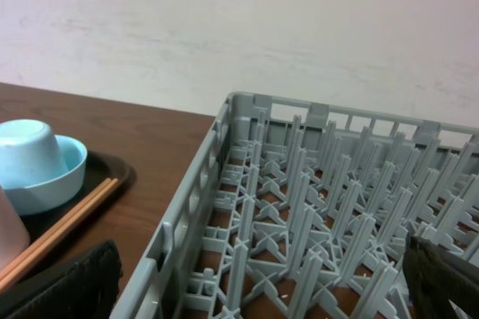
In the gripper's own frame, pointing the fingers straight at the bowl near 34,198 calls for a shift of 23.1 cm to the left and 9.0 cm down.
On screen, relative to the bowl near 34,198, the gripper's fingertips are lower.
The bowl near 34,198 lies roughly 30.6 cm from the fingertips.
